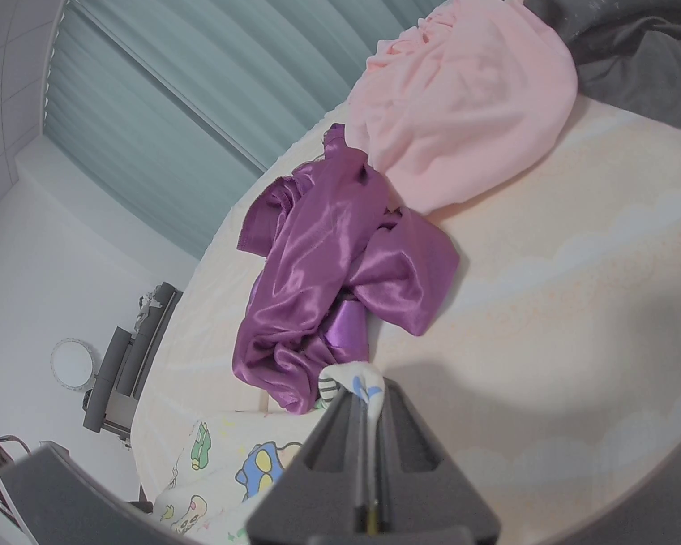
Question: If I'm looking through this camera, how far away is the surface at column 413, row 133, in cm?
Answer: about 11.8 cm

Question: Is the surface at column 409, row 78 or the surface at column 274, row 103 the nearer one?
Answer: the surface at column 409, row 78

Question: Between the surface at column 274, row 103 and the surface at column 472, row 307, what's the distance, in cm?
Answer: about 155.3 cm

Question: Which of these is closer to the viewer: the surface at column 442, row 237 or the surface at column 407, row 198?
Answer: the surface at column 442, row 237

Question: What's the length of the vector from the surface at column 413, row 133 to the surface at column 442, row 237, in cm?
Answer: about 6.3 cm

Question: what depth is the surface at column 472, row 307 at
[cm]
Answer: about 9.9 cm

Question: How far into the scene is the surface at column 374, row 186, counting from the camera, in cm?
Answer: about 13.7 cm

